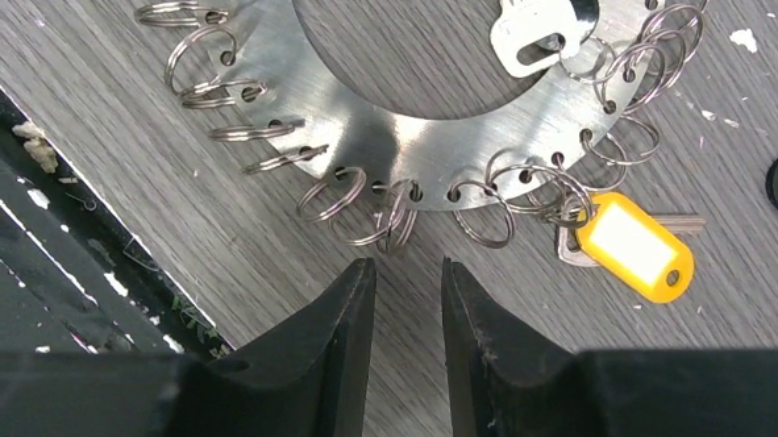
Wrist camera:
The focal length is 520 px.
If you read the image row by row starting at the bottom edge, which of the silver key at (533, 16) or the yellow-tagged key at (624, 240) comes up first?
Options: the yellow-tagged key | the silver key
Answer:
the yellow-tagged key
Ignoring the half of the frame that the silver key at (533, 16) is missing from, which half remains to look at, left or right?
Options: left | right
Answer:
right
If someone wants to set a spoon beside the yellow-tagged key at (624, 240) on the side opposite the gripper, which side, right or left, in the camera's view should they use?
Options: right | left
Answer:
right
